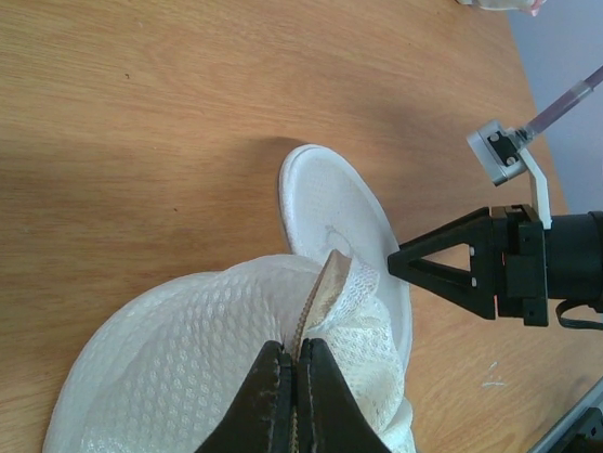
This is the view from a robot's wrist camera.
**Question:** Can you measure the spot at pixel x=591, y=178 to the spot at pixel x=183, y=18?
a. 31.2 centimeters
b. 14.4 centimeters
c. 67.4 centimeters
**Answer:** c

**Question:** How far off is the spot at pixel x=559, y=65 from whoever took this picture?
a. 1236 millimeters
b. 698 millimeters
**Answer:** b

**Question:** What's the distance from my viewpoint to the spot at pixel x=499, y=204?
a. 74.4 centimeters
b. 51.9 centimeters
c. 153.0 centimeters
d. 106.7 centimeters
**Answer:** b

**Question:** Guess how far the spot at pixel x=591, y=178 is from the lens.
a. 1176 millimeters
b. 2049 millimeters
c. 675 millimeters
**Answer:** c

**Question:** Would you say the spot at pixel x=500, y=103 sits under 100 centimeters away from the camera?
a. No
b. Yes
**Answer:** b

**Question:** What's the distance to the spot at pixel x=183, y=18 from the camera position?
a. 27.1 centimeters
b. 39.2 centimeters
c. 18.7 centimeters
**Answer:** a

